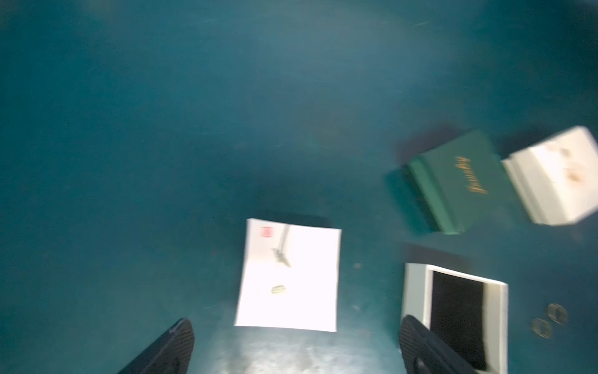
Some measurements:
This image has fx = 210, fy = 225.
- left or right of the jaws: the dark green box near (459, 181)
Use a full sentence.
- In this image, the dark green box near (459, 181) sits on the gripper's right.
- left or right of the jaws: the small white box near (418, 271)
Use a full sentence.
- In this image, the small white box near (418, 271) sits on the gripper's right.
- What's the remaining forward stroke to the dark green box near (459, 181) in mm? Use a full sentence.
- The approach depth from the fingertips to the dark green box near (459, 181) is about 138 millimetres.
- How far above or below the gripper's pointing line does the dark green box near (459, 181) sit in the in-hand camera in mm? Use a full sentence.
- Seen from the wrist camera, the dark green box near (459, 181) sits off the gripper axis vertically, at 4 millimetres up.
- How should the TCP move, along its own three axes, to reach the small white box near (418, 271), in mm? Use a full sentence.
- In gripper coordinates, the offset from the fingertips to the small white box near (418, 271) is 126 millimetres right, 73 millimetres down and 98 millimetres forward.
